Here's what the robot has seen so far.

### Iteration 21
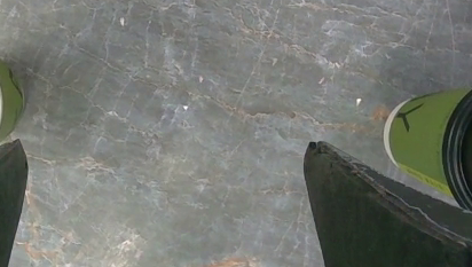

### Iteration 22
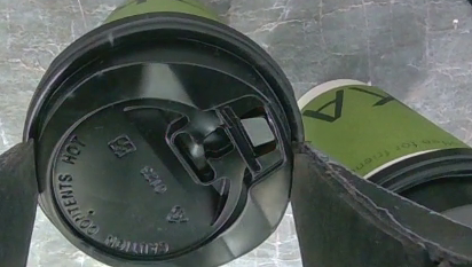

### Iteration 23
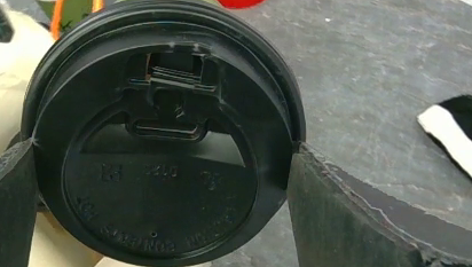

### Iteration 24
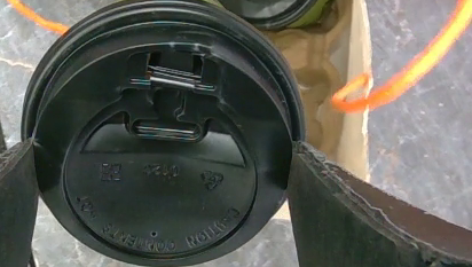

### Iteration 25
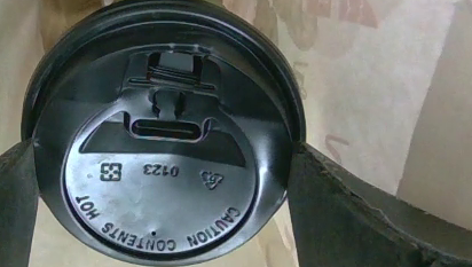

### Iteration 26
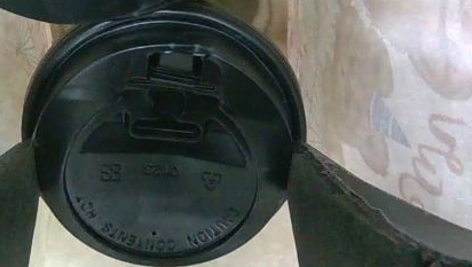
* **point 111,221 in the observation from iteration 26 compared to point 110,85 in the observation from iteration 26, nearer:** Point 110,85 in the observation from iteration 26
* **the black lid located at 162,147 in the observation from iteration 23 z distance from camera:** 14.0 cm
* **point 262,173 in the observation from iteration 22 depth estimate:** 14.7 cm
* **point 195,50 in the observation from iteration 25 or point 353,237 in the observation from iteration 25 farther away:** Point 195,50 in the observation from iteration 25
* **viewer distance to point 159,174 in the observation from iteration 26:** 14.3 cm
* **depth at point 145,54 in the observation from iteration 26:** 12.6 cm
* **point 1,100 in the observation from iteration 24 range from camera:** 43.5 cm
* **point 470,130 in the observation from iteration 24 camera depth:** 63.5 cm
